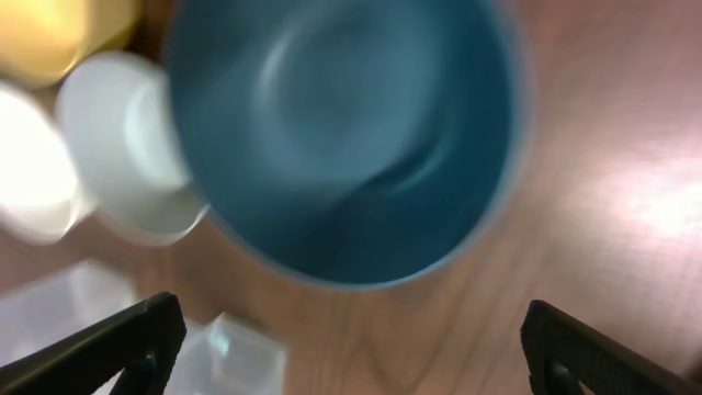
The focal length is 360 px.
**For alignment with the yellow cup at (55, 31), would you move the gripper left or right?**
Left.

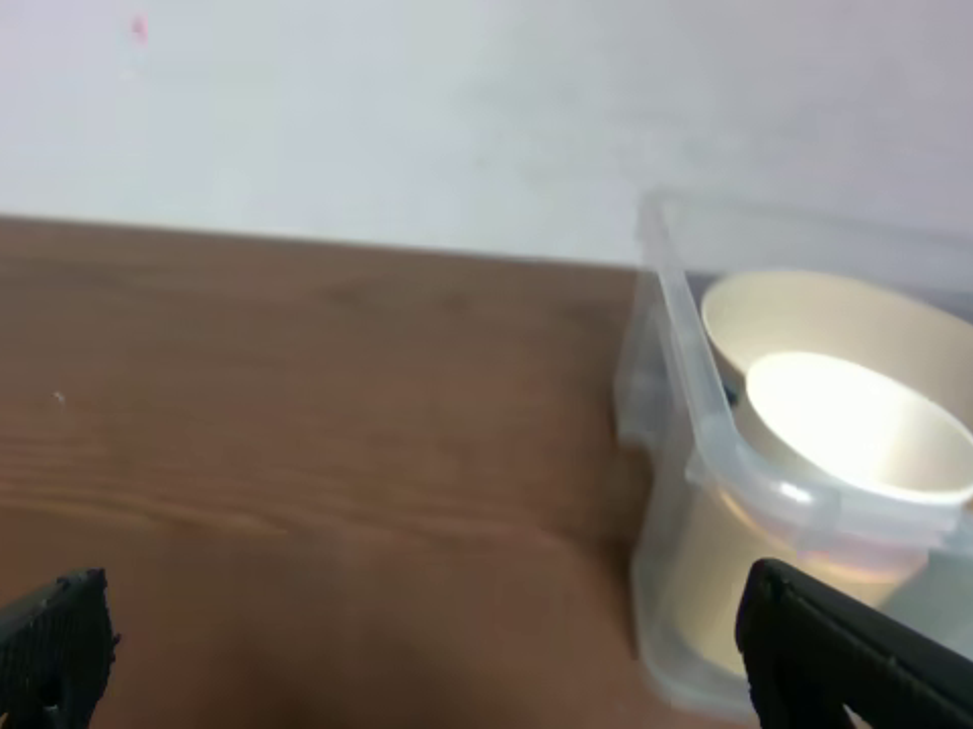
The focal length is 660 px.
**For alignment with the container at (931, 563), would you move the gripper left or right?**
Right.

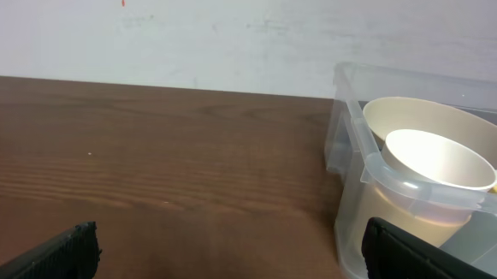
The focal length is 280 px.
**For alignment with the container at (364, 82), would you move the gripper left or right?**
Right.

